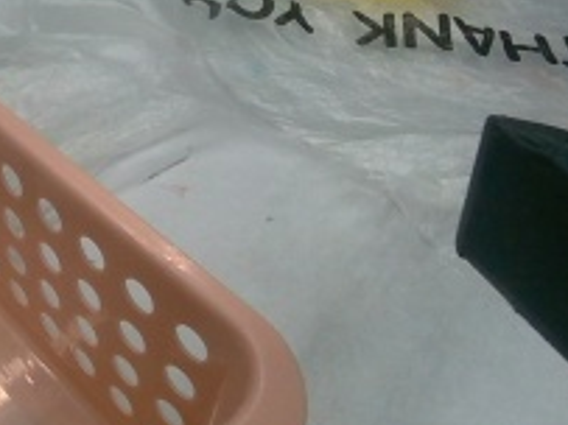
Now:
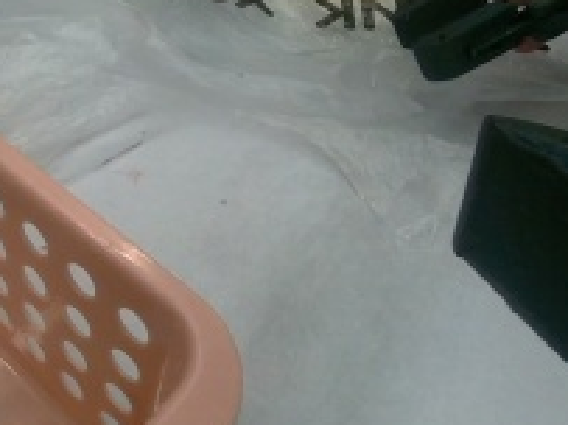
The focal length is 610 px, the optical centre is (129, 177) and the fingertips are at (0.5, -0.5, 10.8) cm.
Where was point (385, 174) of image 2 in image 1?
[432, 194]
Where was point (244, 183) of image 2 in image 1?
[290, 200]
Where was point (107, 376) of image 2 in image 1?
[160, 392]
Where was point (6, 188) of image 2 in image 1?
[64, 202]
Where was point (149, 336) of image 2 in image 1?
[207, 354]
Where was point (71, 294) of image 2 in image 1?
[125, 309]
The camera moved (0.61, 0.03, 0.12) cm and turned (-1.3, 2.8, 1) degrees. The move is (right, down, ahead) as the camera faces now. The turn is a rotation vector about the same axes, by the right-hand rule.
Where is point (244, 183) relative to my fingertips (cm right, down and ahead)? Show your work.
Match in image 1: (290, 200)
Lens distortion: small
Without the rotation = (290, 200) rotated by (1.3, -2.8, -1) degrees = (259, 183)
Disparity in x = 259 - 244 = 15 px
Pixels from centre = 259 - 129 = 130 px
Depth = (focal length * move right - pixels from centre * move ahead) / disparity = (610 * 0.61 - 130 * 0.12) / 15 = (372.1 - 15.6) / 15 = 356.5 / 15 = 23.8 cm
Right of the camera = (x - centre x) * depth / focal length = (244 - 129) * 23.8 / 610 = 4.5 cm
Down from the camera = (y - centre y) * depth / focal length = (183 - 177) * 23.8 / 610 = 0.2 cm
Offset = (right, down, depth) - fingertips = (4.5, 0.2, 23.8) - (0.5, -0.5, 10.8) = (4.0, 0.7, 13.0) cm
Is that point where the fingertips would close? no
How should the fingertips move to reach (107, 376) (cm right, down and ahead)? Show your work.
Match in image 1: (160, 392)
Lens distortion: small
Without the rotation = (160, 392) rotated by (1.3, -2.8, -1) degrees = (134, 376)
Disparity in x = 134 - 107 = 27 px
Pixels from centre = 134 - 129 = 5 px
Depth = (focal length * move right - pixels from centre * move ahead) / disparity = (610 * 0.61 - 5 * 0.12) / 27 = (372.1 - 0.6) / 27 = 371.5 / 27 = 13.8 cm
Right of the camera = (x - centre x) * depth / focal length = (107 - 129) * 13.8 / 610 = -0.5 cm
Down from the camera = (y - centre y) * depth / focal length = (376 - 177) * 13.8 / 610 = 4.5 cm
Offset = (right, down, depth) - fingertips = (-0.5, 4.5, 13.8) - (0.5, -0.5, 10.8) = (-1.0, 5.0, 3.0) cm
Is that point where the fingertips would close? no
